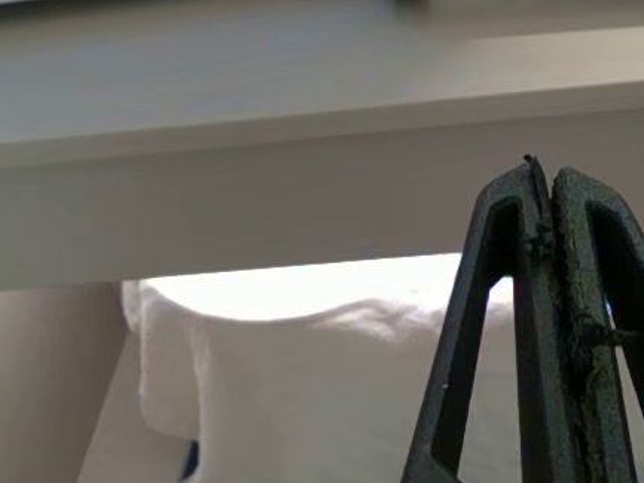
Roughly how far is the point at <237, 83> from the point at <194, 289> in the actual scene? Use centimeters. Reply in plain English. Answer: The distance of the point at <237, 83> from the point at <194, 289> is about 29.7 centimeters.
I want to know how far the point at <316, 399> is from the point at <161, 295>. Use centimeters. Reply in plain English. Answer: Between the point at <316, 399> and the point at <161, 295>, the distance is 14.1 centimeters.
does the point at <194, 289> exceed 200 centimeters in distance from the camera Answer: No
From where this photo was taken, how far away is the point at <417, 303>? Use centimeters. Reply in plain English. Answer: The point at <417, 303> has a depth from the camera of 70.7 centimeters.
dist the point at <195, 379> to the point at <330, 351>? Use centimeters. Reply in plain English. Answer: Measured point to point, the point at <195, 379> and the point at <330, 351> are 12.0 centimeters apart.
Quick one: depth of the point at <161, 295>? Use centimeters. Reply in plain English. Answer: The distance between the lens and the point at <161, 295> is 75.8 centimeters.
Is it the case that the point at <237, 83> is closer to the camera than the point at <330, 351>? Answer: Yes
